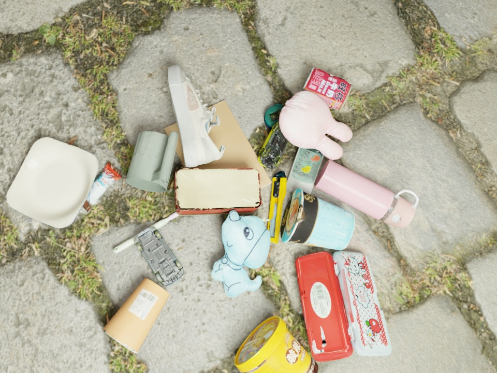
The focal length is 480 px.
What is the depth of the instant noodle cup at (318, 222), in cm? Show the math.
Edge pixels: (284, 213), (353, 232)
Physical size across the view ≈ 14.0 cm
Apparent size = √((353 − 284)² + (232 − 213)²) = 72 px
Depth = focal length × physical size / apparent size = 480 × 14.0 / 72 = 93.3 cm
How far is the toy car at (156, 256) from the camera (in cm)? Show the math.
Edge pixels: (143, 230), (174, 281)
Physical size across the view ≈ 11.8 cm
Apparent size = √((174 − 143)² + (281 − 230)²) = 60 px
Depth = focal length × physical size / apparent size = 480 × 11.8 / 60 = 94.4 cm
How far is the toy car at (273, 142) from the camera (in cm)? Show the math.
Edge pixels: (278, 123), (259, 160)
Physical size across the view ≈ 8.8 cm
Apparent size = √((278 − 259)² + (160 − 123)²) = 42 px
Depth = focal length × physical size / apparent size = 480 × 8.8 / 42 = 100.6 cm
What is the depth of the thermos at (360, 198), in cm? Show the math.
Edge pixels: (318, 176), (415, 213)
Physical size across the view ≈ 21.1 cm
Apparent size = √((415 − 318)² + (213 − 176)²) = 104 px
Depth = focal length × physical size / apparent size = 480 × 21.1 / 104 = 97.4 cm
